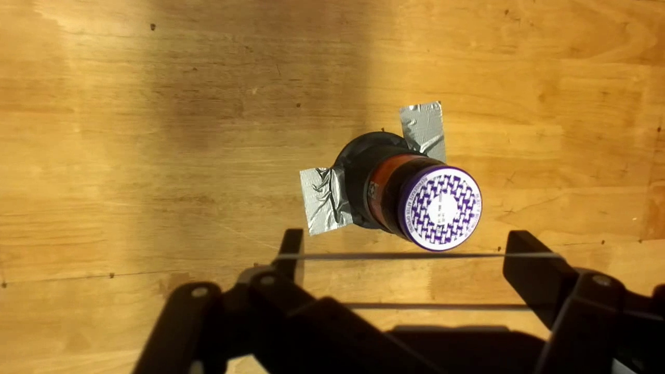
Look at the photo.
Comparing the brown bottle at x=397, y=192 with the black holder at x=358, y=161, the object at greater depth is the black holder.
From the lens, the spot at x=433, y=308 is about 44.8 cm away.
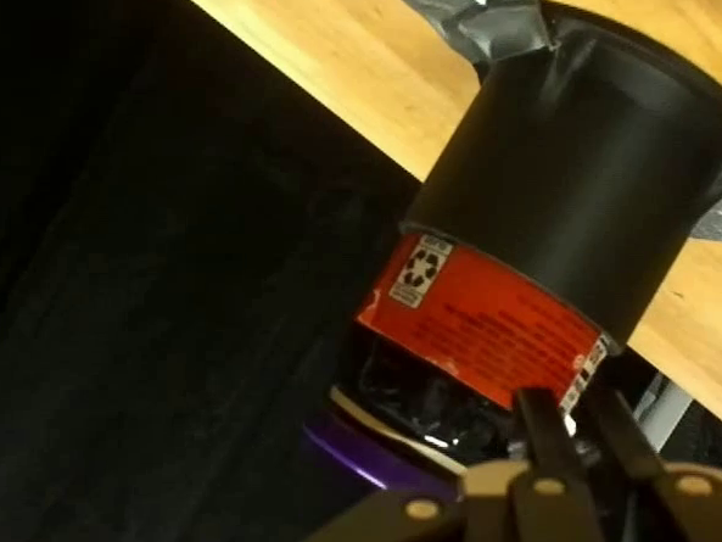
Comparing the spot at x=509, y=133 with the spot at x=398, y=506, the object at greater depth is the spot at x=509, y=133.
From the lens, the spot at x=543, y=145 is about 24.2 cm away.
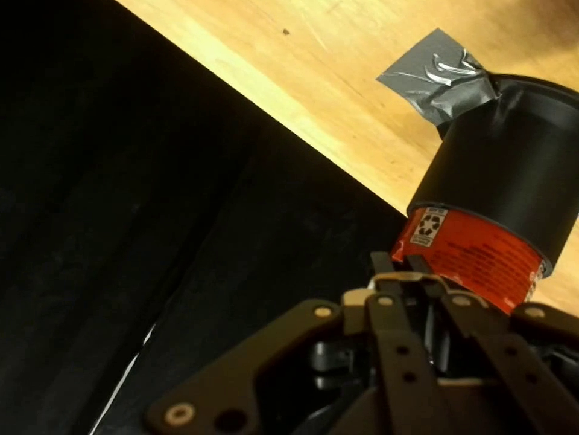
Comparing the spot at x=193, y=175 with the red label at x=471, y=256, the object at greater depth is the spot at x=193, y=175.
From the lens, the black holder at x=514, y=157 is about 20.0 cm away.
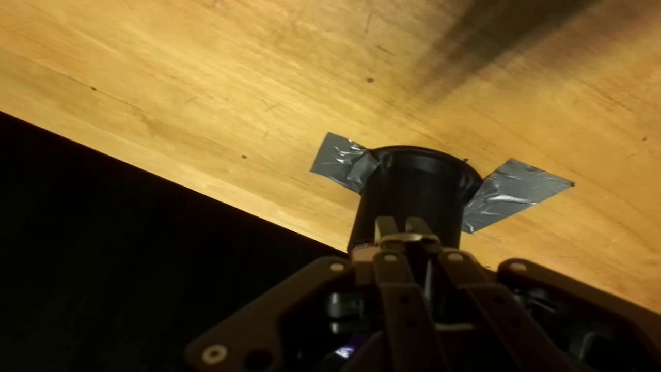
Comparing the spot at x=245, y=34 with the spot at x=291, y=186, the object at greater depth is the spot at x=291, y=186.
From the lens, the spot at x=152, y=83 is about 28.0 cm away.
